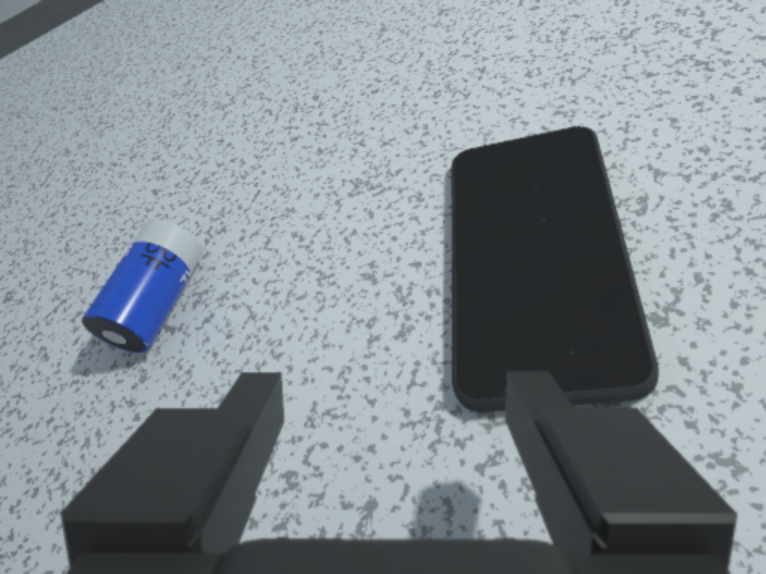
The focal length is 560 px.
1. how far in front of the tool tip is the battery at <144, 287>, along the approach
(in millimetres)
109 mm
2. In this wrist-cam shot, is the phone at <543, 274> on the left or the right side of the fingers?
right
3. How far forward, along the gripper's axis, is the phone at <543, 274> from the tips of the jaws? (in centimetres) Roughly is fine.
7 cm
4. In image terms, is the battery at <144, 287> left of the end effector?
yes
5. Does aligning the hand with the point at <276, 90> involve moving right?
no
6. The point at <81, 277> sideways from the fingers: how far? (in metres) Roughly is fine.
0.19 m to the left
